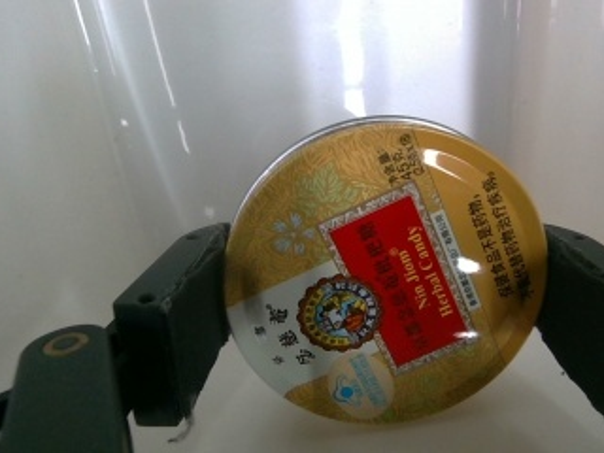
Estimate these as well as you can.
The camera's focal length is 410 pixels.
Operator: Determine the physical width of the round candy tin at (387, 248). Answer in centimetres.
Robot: Approximately 5.9 centimetres.
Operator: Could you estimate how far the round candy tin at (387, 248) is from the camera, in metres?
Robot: Maybe 0.072 metres.
